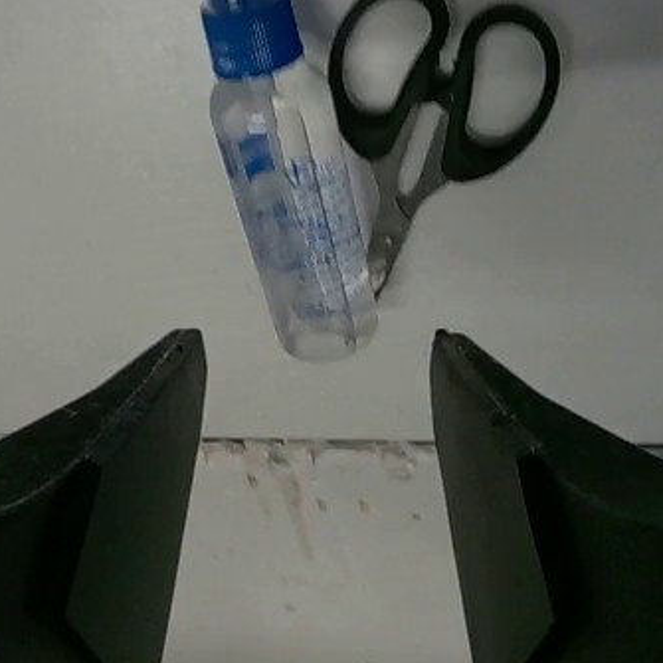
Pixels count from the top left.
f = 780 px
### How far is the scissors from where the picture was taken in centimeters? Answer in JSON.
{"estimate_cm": 21.2}

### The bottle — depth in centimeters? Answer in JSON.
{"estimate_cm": 20.0}

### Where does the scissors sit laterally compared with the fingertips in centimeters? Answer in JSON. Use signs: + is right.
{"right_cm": 3.9}

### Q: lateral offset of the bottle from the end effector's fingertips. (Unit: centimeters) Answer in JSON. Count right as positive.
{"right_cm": -1.0}

